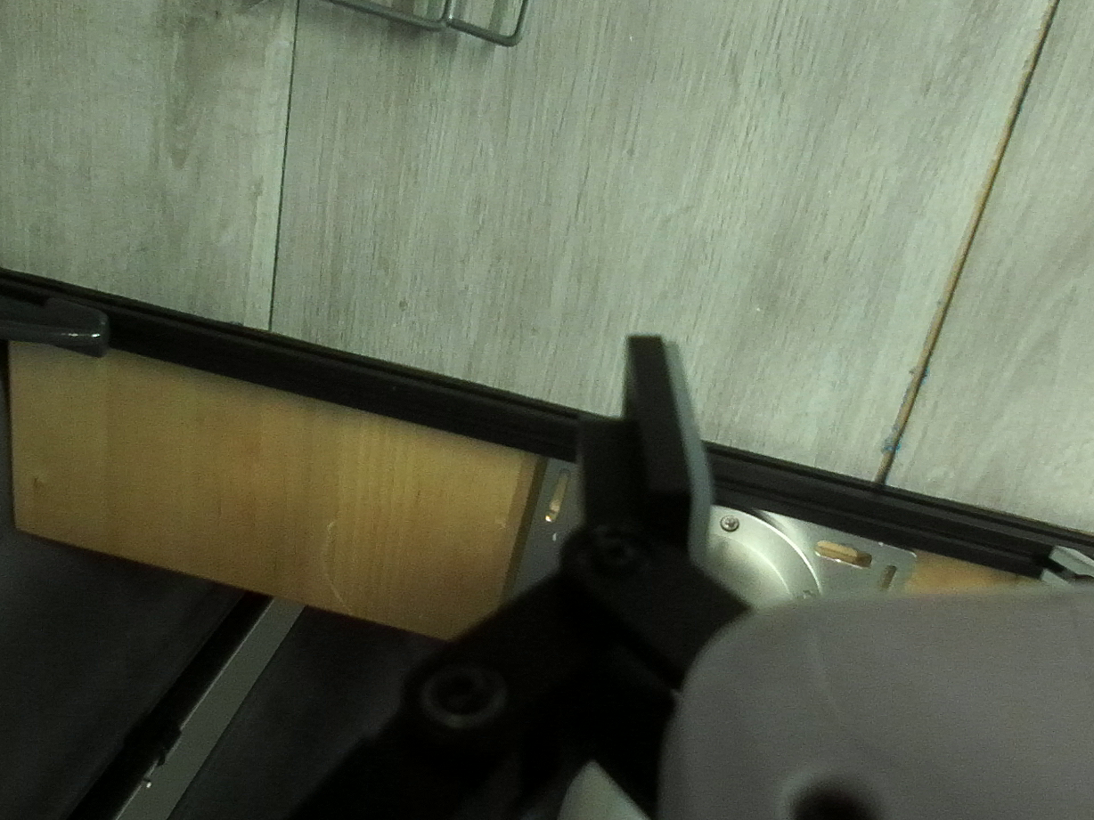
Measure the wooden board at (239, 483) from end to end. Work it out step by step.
Physical size ~ 28.4 cm
Opposite edges: (12, 426), (512, 552)
Size in pixels = sqrt((512 - 12)**2 + (552 - 426)**2) = 516 px
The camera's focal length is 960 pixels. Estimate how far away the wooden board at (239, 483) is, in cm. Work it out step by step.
Depth = focal length * physical size / size in pixels = 960 * 28.4 / 516 = 52.8 cm
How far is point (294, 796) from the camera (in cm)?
67.9
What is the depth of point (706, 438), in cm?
46.7
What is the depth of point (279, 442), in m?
0.506
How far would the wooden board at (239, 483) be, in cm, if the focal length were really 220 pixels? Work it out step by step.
Depth = focal length * physical size / size in pixels = 220 * 28.4 / 516 = 12.1 cm
